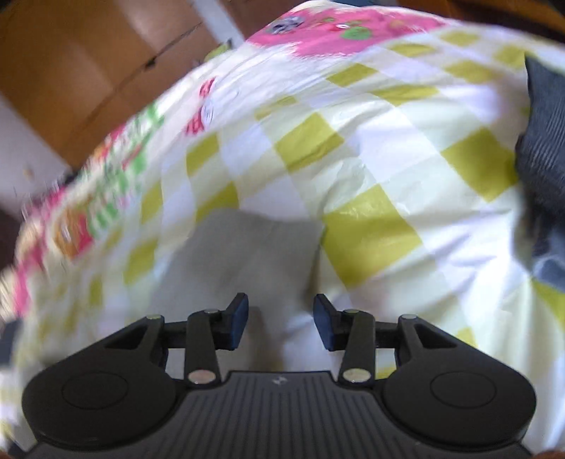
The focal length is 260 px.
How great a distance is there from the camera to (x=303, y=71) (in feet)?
1.195

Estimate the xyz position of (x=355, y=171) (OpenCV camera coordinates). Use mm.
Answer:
(59, -48, 189)

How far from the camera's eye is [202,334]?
7.5cm

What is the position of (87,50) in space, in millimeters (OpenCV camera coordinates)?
(-1414, -1374, 1188)

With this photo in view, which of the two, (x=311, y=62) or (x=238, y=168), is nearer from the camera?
(x=238, y=168)

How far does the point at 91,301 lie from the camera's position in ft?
0.989

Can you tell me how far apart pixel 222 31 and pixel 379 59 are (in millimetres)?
2336

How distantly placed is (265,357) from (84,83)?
7.450ft

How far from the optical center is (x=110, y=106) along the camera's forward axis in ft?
5.149

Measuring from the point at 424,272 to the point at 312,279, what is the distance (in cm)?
6.8

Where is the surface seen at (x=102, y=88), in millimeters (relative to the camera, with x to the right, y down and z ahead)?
(-1341, -1124, 1452)

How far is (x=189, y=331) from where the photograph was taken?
0.252ft

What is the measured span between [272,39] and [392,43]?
48.4 centimetres

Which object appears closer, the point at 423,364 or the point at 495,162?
the point at 423,364

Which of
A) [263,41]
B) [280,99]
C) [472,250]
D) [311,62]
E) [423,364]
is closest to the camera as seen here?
[423,364]

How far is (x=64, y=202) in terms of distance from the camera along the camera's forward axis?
775mm

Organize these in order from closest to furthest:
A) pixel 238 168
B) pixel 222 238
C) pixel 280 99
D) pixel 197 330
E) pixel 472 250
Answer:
pixel 197 330 < pixel 472 250 < pixel 222 238 < pixel 238 168 < pixel 280 99

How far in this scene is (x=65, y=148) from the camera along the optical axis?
5.309 feet

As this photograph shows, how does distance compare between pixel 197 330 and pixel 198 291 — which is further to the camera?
pixel 198 291

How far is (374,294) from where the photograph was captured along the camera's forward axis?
0.449 feet

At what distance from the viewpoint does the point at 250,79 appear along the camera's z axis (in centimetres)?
43.2

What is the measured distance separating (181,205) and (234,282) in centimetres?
17.4

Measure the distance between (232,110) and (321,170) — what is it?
0.827 feet
